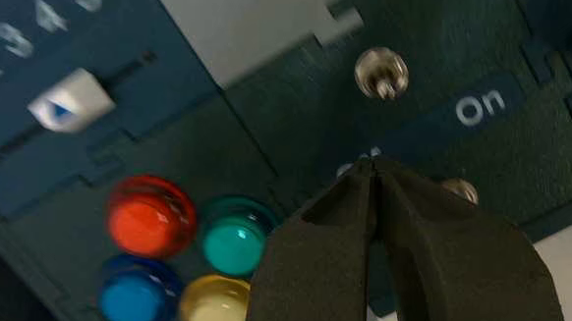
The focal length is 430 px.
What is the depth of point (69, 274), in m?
0.163
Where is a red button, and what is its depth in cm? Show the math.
Position in the image: (150, 206)
Endpoints: (152, 176), (152, 257)
Size in the image = 257 - 176 = 81 px
True size ~ 2.9 cm
Depth = focal length * true size / size in the image = 430 * 2.9 / 81 = 15.4 cm
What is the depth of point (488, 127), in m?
0.147
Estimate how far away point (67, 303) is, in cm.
16.6
